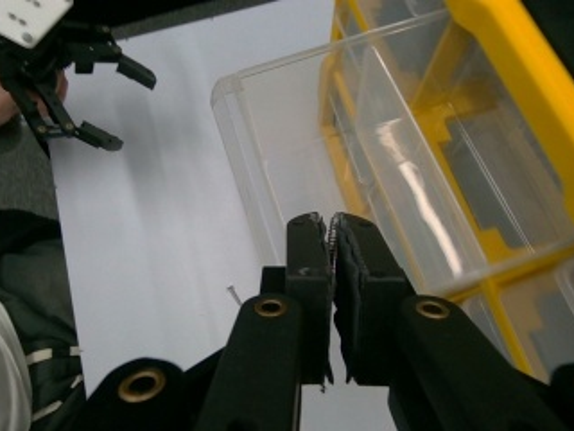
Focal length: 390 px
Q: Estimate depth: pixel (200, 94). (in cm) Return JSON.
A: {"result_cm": 52.5}
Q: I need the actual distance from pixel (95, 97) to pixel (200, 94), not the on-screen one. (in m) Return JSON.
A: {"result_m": 0.140}
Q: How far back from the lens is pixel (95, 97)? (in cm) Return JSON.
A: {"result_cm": 52.4}
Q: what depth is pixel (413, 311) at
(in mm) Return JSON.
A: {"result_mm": 68}
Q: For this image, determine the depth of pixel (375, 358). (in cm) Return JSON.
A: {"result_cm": 7.6}
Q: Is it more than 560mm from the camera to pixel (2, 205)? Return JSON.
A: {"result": true}
